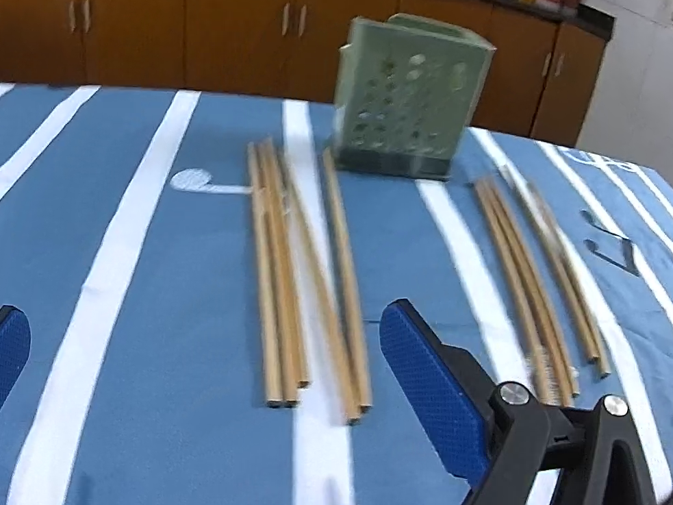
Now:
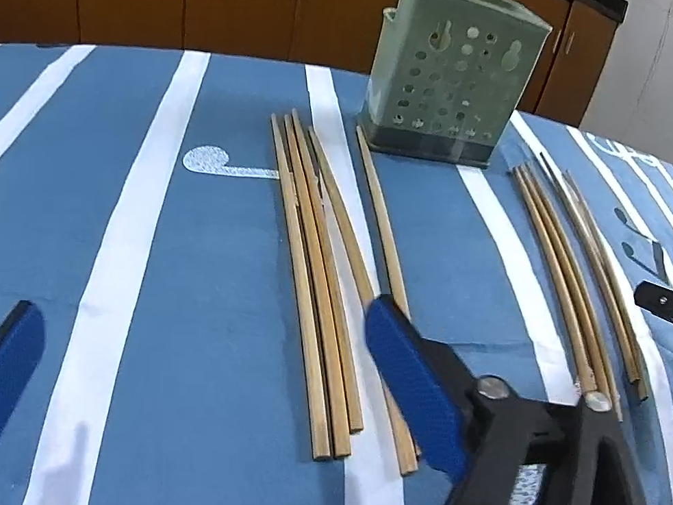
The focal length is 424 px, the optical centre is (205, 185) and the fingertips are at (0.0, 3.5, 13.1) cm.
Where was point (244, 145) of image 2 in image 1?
[224, 167]
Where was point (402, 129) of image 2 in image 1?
[362, 150]
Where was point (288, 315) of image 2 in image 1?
[251, 298]
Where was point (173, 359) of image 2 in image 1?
[153, 334]
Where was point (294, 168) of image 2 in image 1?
[264, 184]
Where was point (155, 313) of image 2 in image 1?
[142, 302]
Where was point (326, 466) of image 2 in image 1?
[277, 411]
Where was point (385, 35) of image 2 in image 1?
[343, 68]
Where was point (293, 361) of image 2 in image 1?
[253, 332]
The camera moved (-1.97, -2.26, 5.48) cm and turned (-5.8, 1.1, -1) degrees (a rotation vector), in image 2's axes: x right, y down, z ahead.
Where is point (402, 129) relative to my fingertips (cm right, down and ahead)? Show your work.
In image 1: (362, 150)
Lens distortion: too large to triangulate
Estimated depth: about 31.3 cm
Right of the camera: about 15.9 cm
Down from the camera: about -4.5 cm
Offset = (right, down, depth) - fingertips = (15.9, -4.5, 31.3) - (0.0, 3.5, 13.1) = (15.9, -8.0, 18.2) cm
Between the fingers? no
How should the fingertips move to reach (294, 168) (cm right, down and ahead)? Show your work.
In image 1: (264, 184)
Lens distortion: small
Corrected for the turn = (264, 184) rotated by (5.8, -1.1, 1) degrees = (256, 142)
Parallax in x = 256 - 294 = -38 px
Pixels from centre = 256 - 205 = 51 px
Depth = (focal length * move right - pixels from centre * move ahead) / parallax = (424 * (-1.97) - 51 * 5.48) / (-38) = (-835.28 - 279.48) / (-38) = -1114.76 / (-38) = 29.3 cm
Right of the camera = (x - centre x) * depth / focal length = (294 - 205) * 29.3 / 424 = 6.2 cm
Down from the camera = (y - centre y) * depth / focal length = (168 - 185) * 29.3 / 424 = -1.2 cm
Offset = (right, down, depth) - fingertips = (6.2, -1.2, 29.3) - (0.0, 3.5, 13.1) = (6.2, -4.7, 16.2) cm
Between the fingers? no
